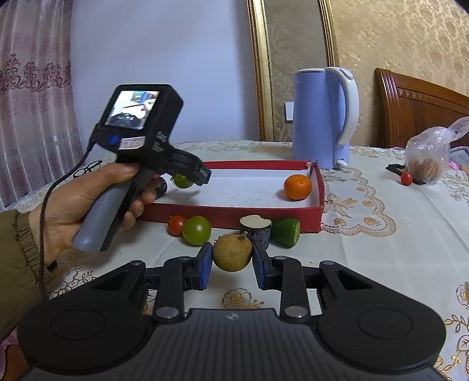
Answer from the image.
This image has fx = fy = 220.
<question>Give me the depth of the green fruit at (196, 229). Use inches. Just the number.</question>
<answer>9.8</answer>
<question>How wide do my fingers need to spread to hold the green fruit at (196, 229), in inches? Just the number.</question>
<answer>1.3</answer>
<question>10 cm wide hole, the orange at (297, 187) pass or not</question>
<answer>yep</answer>
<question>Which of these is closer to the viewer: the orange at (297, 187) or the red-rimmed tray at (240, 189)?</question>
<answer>orange</answer>
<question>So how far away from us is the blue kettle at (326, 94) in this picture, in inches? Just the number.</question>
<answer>16.2</answer>
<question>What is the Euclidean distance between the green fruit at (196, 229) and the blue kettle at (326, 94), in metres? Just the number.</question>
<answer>0.395</answer>
